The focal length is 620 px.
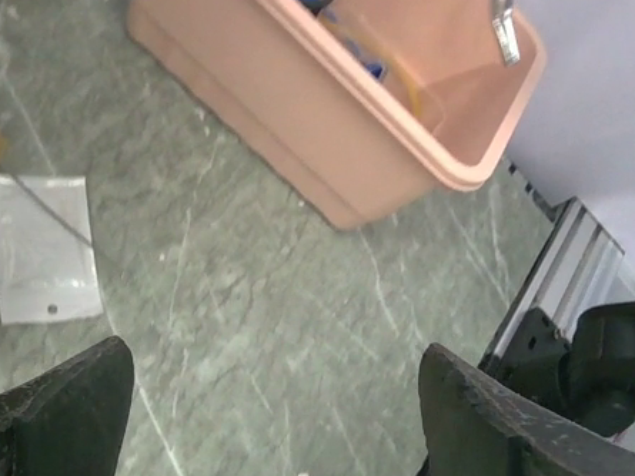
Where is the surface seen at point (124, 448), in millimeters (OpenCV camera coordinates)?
(-116, 127, 360)

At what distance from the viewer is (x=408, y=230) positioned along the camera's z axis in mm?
564

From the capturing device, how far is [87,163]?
1.386 feet

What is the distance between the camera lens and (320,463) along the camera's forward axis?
0.424 m

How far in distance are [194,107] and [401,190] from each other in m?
0.179

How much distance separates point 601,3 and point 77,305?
54.7 centimetres

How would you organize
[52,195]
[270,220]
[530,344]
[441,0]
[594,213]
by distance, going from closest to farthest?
1. [52,195]
2. [270,220]
3. [441,0]
4. [530,344]
5. [594,213]

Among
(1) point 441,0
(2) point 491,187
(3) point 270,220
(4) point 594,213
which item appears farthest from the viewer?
(4) point 594,213

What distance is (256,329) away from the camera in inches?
17.31

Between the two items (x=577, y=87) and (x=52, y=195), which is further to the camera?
(x=577, y=87)

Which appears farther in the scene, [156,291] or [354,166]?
[354,166]

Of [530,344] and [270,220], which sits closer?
[270,220]

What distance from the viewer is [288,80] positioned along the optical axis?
1.361 feet

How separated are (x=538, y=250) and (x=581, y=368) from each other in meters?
0.231

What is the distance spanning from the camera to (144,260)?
0.415m

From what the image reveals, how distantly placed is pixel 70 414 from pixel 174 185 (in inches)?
14.12

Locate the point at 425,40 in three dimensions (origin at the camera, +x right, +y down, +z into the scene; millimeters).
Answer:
(96, -175, 564)

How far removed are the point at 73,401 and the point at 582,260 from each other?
0.675 metres

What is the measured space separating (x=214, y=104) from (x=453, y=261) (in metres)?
0.260

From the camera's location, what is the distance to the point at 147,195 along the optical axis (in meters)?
0.436

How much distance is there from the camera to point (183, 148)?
1.536 ft

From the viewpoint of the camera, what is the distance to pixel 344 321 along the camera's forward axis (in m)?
0.485

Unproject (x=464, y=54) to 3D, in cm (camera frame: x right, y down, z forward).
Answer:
(12.9, -16.0, 55.7)
